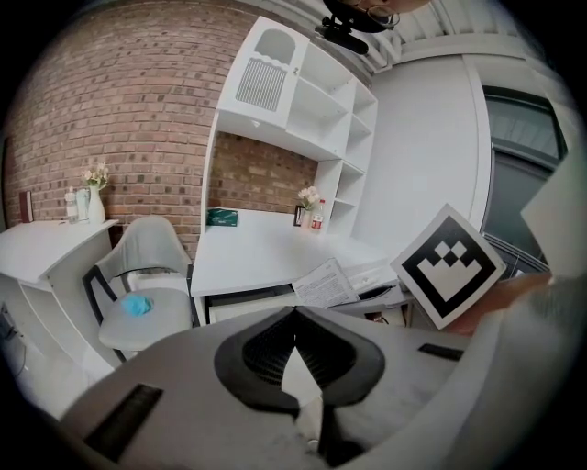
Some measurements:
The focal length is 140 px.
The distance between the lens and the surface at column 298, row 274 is 0.399m.
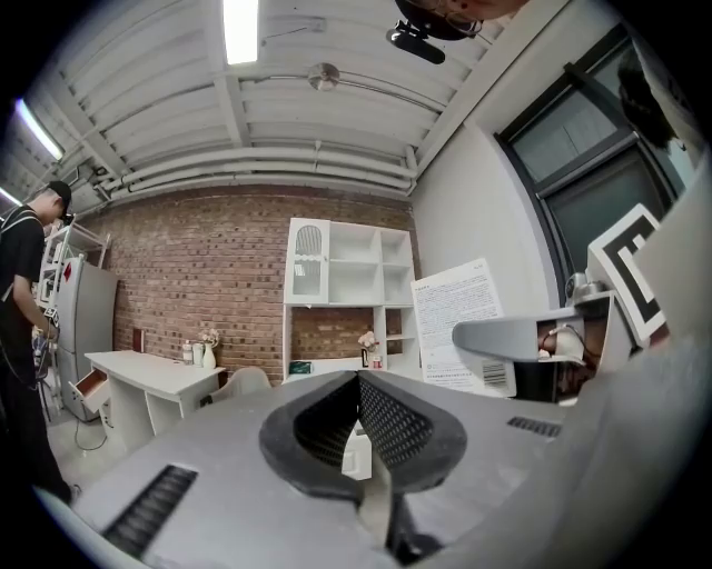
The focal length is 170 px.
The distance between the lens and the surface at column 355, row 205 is 1.764m.
